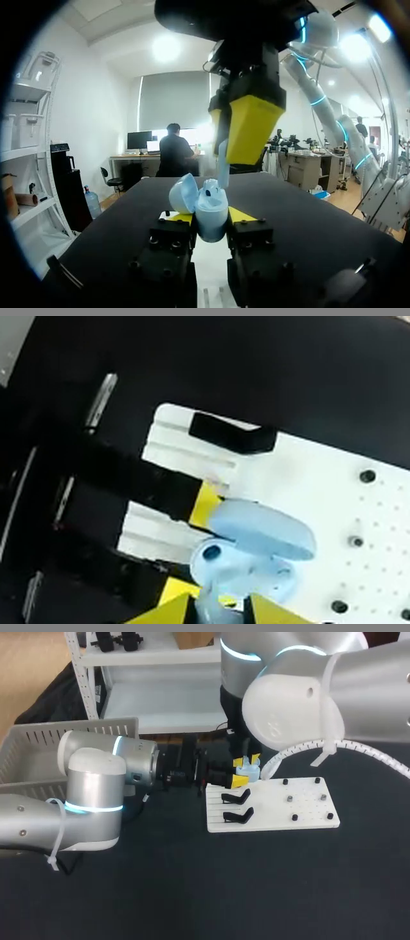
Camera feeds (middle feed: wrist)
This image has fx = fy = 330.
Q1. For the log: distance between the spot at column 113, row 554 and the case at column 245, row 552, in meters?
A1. 0.059

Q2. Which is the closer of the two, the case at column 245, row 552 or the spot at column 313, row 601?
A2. case at column 245, row 552

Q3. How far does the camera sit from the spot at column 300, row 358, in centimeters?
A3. 30.7

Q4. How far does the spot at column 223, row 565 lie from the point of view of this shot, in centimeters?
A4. 13.8

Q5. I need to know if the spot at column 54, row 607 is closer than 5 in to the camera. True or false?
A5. False.

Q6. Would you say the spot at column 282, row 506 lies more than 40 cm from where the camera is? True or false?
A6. False.

